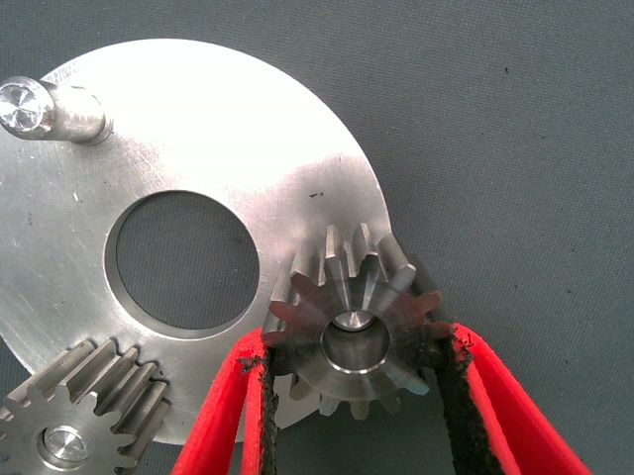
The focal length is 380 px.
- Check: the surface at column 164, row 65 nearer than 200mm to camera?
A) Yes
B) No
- A
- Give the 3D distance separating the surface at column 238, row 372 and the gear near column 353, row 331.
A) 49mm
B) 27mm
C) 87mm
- B
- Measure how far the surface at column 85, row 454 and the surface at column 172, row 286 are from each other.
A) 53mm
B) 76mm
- A
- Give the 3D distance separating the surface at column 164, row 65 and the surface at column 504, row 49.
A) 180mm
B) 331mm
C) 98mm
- C
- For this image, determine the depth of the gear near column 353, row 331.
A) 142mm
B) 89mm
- B
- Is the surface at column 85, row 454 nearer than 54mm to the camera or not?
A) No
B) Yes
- A
